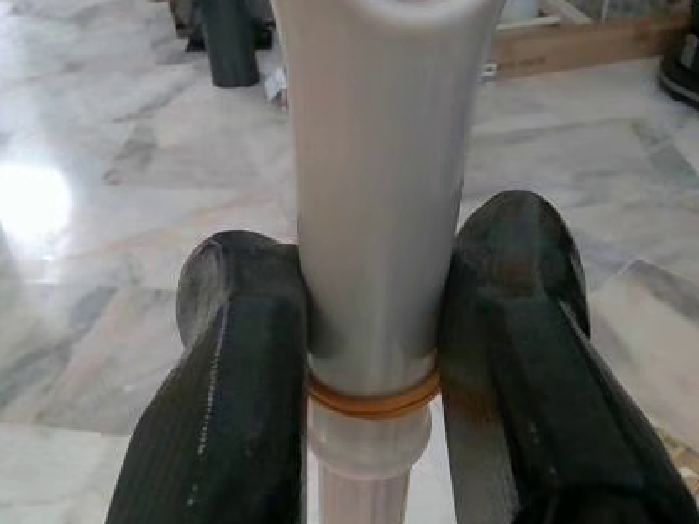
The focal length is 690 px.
Need depth of the point at x=148, y=304 from the camera.
A: 56.3 cm
B: 120.6 cm
B
So how far away from us is the point at x=345, y=104 in this picture?
A: 6.9 cm
B: 4.0 cm
C: 12.1 cm
A
Camera distance of the point at x=407, y=52?
A: 1.7 cm
B: 12.9 cm
C: 6.5 cm
D: 3.3 cm
C
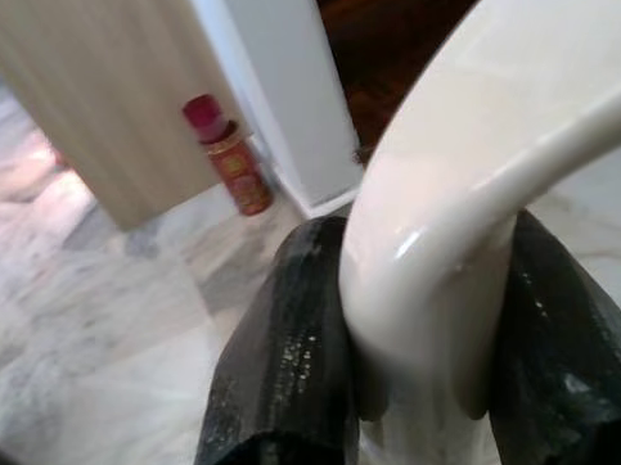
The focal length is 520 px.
Need depth of the point at x=377, y=409 from the camera.
A: 7.2 cm
B: 3.4 cm
C: 0.7 cm
D: 1.6 cm
A
So how far away from us is the point at x=588, y=43 in this picture?
A: 7.3 cm
B: 3.4 cm
C: 15.5 cm
D: 32.9 cm
A
Camera distance of the point at x=455, y=428?
A: 7.7 cm
B: 18.8 cm
C: 12.0 cm
A
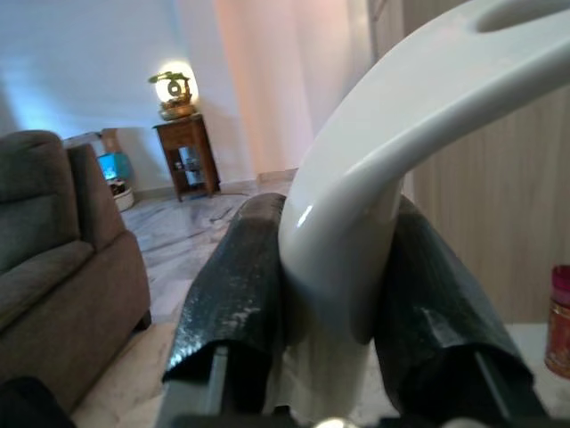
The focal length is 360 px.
Need depth of the point at x=347, y=281 from the camera.
A: 13.2 cm
B: 28.1 cm
C: 2.9 cm
D: 6.2 cm
D
So how far away from us is the point at x=445, y=173 in this picture?
A: 65.3 cm
B: 105.6 cm
C: 170.8 cm
B
Camera distance of the point at x=288, y=246?
A: 6.3 cm
B: 36.4 cm
C: 11.3 cm
D: 20.3 cm
A
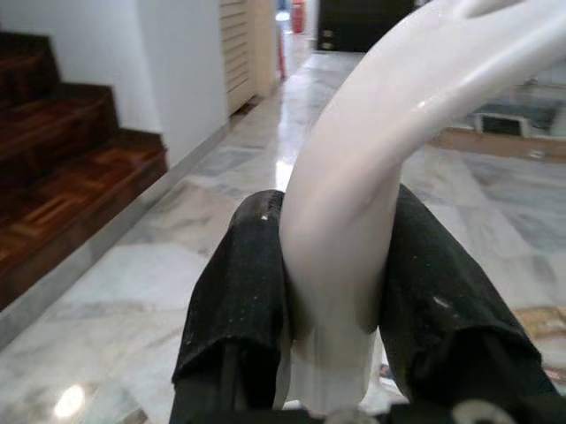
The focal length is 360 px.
Need depth of the point at x=501, y=58 from the camera.
A: 12.9 cm
B: 22.5 cm
C: 7.4 cm
C
So how far away from us is the point at x=28, y=352 in this picture?
A: 23.9 cm
B: 89.6 cm
C: 46.3 cm
B
Camera distance of the point at x=334, y=260?
A: 6.0 cm
B: 3.5 cm
A
